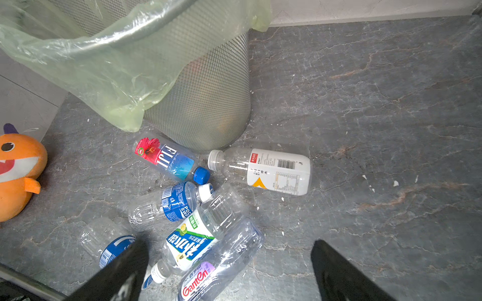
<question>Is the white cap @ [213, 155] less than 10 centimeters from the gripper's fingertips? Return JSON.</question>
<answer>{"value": false}</answer>
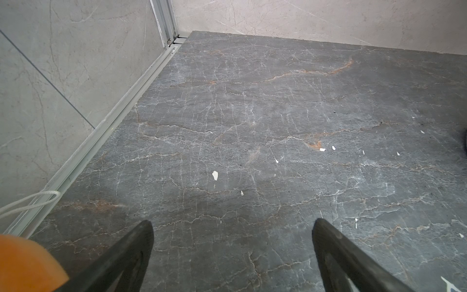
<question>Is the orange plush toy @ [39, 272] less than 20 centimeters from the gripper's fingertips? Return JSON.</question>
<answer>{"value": true}</answer>
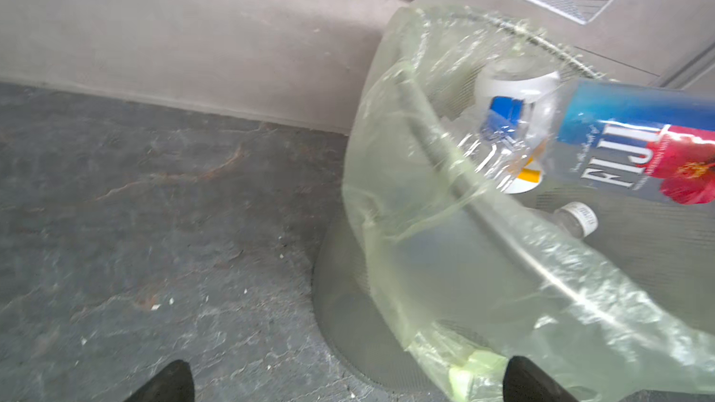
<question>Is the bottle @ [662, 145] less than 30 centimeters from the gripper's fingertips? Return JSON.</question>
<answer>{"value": true}</answer>
